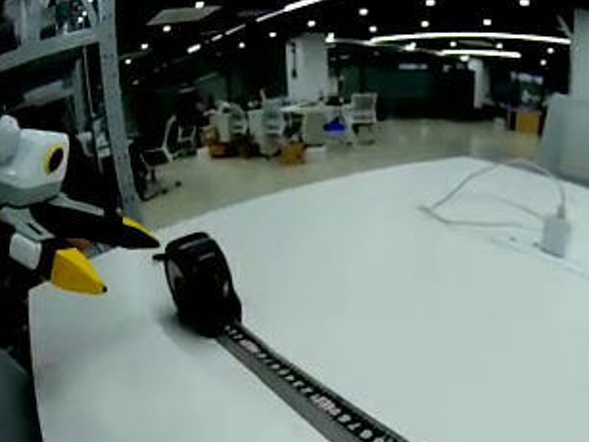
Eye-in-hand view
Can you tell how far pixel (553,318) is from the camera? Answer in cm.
32.8 cm
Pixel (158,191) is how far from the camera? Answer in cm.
370.3 cm
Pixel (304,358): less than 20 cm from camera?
nope
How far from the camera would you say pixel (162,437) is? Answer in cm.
23.8 cm
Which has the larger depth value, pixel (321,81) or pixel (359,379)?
pixel (321,81)
